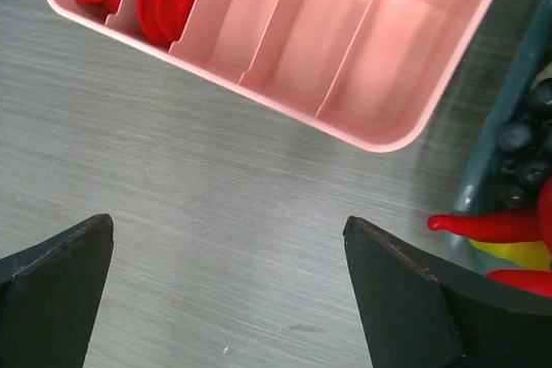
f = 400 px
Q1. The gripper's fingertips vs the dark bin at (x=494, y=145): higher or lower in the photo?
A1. Lower

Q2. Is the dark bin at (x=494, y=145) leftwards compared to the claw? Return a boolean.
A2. False

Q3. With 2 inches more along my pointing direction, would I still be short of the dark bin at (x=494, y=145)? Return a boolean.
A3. True

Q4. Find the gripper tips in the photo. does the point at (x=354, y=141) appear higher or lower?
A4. Higher

